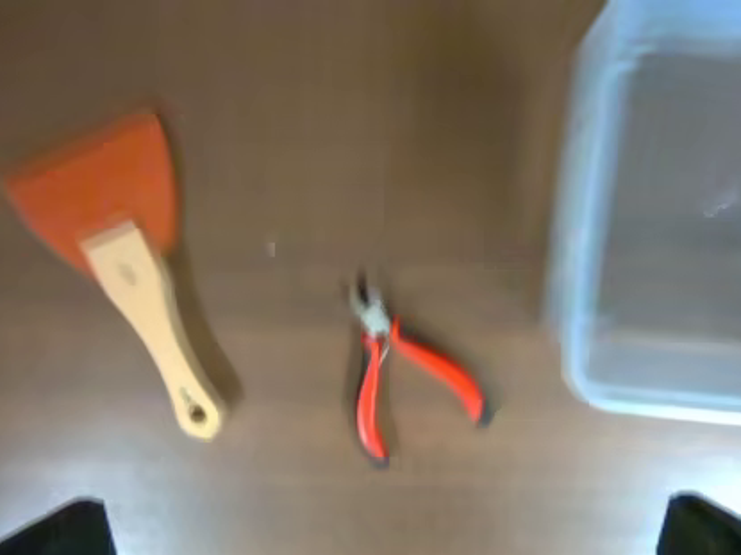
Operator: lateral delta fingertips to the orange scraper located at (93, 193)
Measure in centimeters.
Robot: 16.7cm left
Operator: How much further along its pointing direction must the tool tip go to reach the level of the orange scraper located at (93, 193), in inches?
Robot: 10.0in
